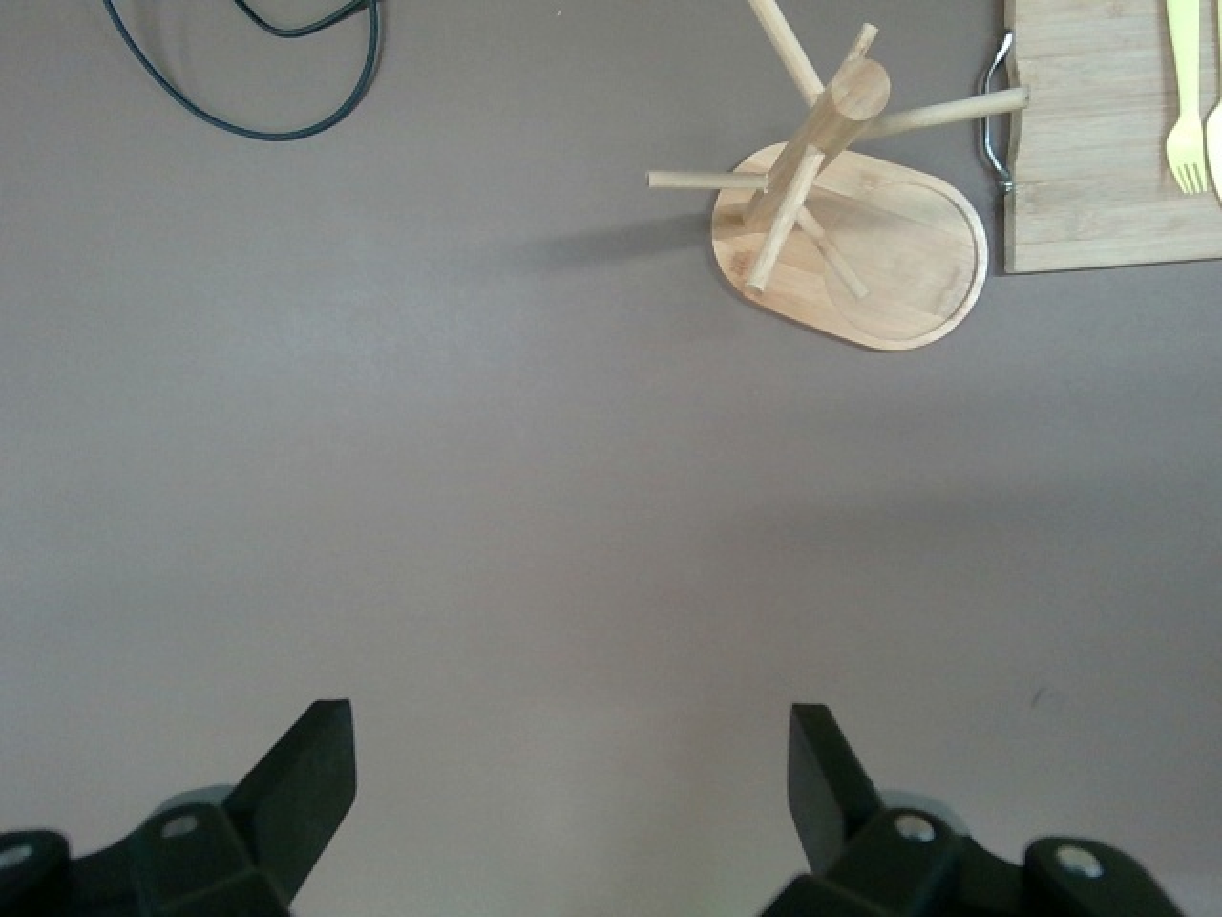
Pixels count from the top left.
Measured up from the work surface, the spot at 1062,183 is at 1.7cm.
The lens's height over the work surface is 61.1cm.
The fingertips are 45.9cm off the work surface.
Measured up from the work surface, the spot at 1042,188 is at 1.7cm.
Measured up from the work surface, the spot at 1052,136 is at 1.7cm.
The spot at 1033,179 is 1.7cm above the work surface.
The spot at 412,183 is 0.0cm above the work surface.
